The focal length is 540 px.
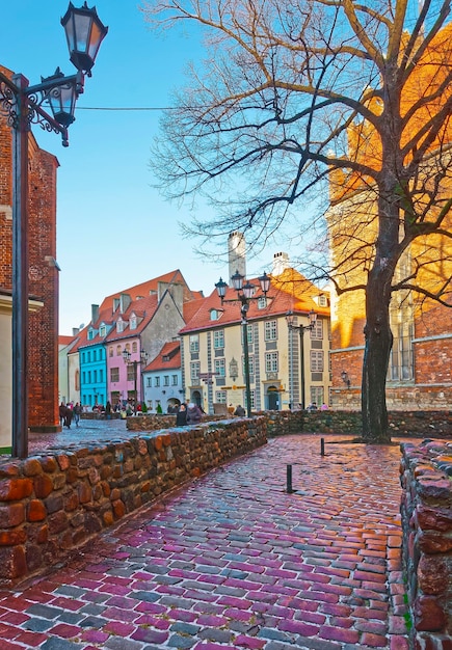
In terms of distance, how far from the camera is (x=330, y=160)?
487 inches

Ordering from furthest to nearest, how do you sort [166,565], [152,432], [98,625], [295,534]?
[152,432] → [295,534] → [166,565] → [98,625]

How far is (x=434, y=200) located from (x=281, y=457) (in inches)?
262

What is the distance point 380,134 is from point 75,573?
11.9m

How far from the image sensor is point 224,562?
4.36m

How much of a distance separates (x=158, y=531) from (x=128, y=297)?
62.8 meters

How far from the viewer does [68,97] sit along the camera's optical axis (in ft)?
17.6

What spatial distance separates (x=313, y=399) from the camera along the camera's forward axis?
1740 inches

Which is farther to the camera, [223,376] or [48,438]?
[223,376]

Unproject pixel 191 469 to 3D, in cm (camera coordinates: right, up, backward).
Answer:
(-53, -226, -845)

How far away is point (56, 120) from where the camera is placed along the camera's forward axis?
5.53m

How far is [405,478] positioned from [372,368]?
34.5 ft

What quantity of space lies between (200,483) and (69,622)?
16.1ft

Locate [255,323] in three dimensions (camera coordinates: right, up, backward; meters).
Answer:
(2.52, 0.13, -46.94)

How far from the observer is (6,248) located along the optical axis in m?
16.8

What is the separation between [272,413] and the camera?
71.0 feet

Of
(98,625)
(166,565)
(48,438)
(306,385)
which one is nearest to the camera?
(98,625)

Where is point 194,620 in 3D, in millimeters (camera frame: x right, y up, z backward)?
(-190, -1799, -3301)

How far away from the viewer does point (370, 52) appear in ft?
31.9

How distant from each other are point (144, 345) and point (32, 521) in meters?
54.4

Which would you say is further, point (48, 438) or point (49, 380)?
point (49, 380)

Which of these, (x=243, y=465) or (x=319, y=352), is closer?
(x=243, y=465)

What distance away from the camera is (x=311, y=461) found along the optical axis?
441 inches
